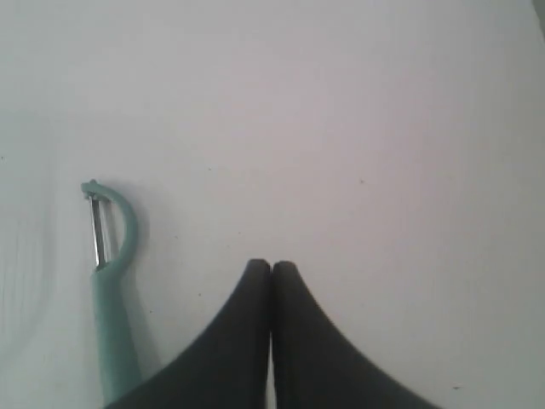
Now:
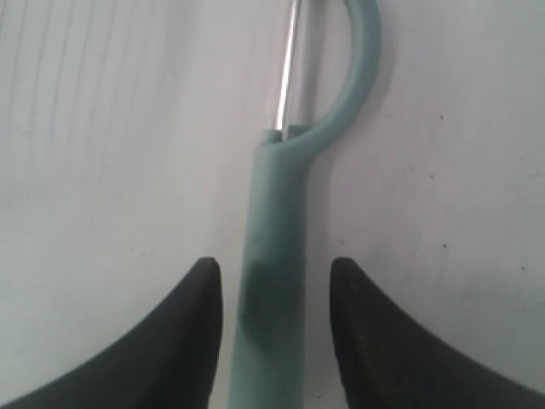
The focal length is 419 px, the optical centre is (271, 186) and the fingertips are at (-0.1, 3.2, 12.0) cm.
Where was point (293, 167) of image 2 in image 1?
[108, 278]
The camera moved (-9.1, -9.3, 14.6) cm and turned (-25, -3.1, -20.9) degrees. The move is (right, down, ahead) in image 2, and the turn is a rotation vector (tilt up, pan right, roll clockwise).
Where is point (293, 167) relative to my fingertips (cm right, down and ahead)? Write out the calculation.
In image 1: (108, 278)
Lens distortion: small
With the camera's turn undone = (108, 278) rotated by (25, 3.1, 20.9) degrees = (140, 35)
Parallax in x = 140 − 293 = -153 px
Pixels from centre = 140 − 271 = -131 px
Depth = (focal length × move right − pixels from centre × move ahead) ÷ parallax = (419 × (-9.1) − (-131) × 14.6) ÷ (-153) = (-3812.9 − (-1912.6)) ÷ (-153) = -1900.3 ÷ (-153) = 12.4 cm
Right of the camera = (x − centre x) × depth ÷ focal length = (293 − 271) × 12.4 ÷ 419 = 0.7 cm
Down from the camera = (y − centre y) × depth ÷ focal length = (167 − 186) × 12.4 ÷ 419 = -0.6 cm
Offset = (right, down, depth) − fingertips = (0.7, -0.6, 12.4) − (-0.1, 3.2, 12.0) = (0.8, -3.8, 0.4) cm
Between the fingers? no
